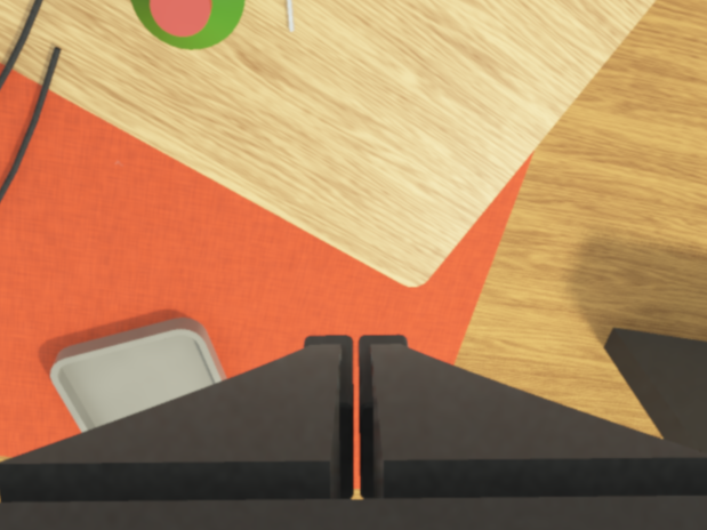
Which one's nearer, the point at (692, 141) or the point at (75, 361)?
Looks like the point at (75, 361).
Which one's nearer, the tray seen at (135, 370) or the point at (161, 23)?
Looks like the point at (161, 23).
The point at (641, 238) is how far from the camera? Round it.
Looks like 1.4 meters.
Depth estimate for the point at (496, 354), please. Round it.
The point at (496, 354) sits about 1.5 meters away.
